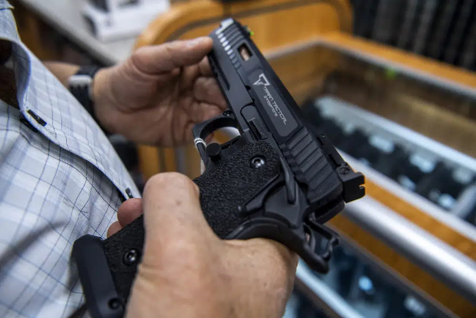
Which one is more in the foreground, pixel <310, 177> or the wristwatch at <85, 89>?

pixel <310, 177>

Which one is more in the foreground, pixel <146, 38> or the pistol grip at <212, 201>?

pistol grip at <212, 201>

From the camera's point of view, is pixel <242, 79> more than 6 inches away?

yes

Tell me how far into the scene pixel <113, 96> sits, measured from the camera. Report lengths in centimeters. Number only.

37.8

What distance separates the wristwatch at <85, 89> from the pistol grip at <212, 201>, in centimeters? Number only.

20.3

